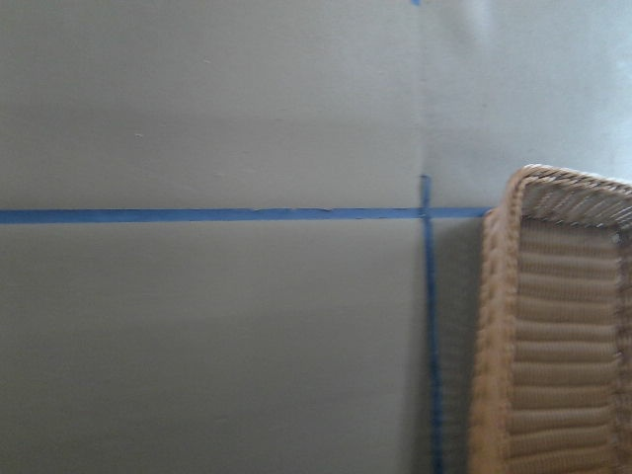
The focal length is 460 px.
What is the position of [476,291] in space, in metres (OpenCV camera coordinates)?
(0.154, 0.050, 0.443)

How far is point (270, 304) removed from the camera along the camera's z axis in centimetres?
37.8

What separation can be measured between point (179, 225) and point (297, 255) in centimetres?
9.9

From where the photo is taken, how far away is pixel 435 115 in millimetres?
450

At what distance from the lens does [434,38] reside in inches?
18.02

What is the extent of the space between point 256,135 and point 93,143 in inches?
4.90

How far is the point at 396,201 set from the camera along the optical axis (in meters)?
0.424

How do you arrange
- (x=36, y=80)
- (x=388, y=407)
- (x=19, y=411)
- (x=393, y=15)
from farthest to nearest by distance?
1. (x=393, y=15)
2. (x=388, y=407)
3. (x=36, y=80)
4. (x=19, y=411)

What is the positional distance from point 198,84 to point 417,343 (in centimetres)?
29.1

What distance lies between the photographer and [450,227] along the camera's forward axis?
17.36 inches

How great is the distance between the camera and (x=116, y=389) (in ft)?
1.092

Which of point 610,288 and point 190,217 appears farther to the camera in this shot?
point 610,288

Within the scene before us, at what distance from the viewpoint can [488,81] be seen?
0.477 metres

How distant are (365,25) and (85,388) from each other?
38.7cm

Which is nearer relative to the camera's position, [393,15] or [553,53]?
[393,15]

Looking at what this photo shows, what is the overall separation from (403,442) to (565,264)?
0.822 ft

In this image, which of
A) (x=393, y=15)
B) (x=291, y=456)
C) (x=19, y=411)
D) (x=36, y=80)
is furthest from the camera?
(x=393, y=15)

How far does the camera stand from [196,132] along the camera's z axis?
36.8cm

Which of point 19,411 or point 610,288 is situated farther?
point 610,288

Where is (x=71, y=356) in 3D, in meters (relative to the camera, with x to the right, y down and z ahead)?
(-0.173, 0.083, 0.325)

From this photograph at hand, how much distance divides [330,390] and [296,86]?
0.263 metres

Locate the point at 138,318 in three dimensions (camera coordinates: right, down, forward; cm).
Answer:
(-13.2, 5.9, 34.2)

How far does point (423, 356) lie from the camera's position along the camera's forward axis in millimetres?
415
